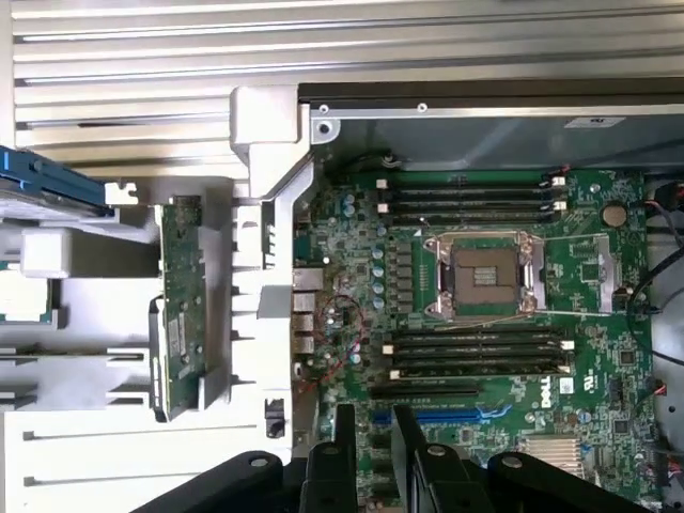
need distance the white rack at <118, 449> to the gpu at <182, 310>
Tell me briefly. -> I get 17.0cm.
If I'm looking through this camera, how far away is the white rack at <118, 449>? Tell me briefly. -> Roughly 37.5cm.
What depth does the camera see point <159, 16> at? Tell me briefly. -> 38.3cm, roughly.
farther from camera: point <428, 249> or the gpu at <182, 310>? Tell me briefly. -> Probably point <428, 249>.
For this image, is point <373, 312> less than 20cm away from the camera? Reply YES or NO. -> NO
If I'm looking through this camera, how far away is point <491, 95>? Tell me briefly. -> The depth is 21.1cm.
Depth of point <557, 278> from the viewer? Tell me briefly. -> The depth is 35.7cm.
Estimate how far from the lens point <445, 235> is. Tell me briefly. -> Estimated at 35.7cm.
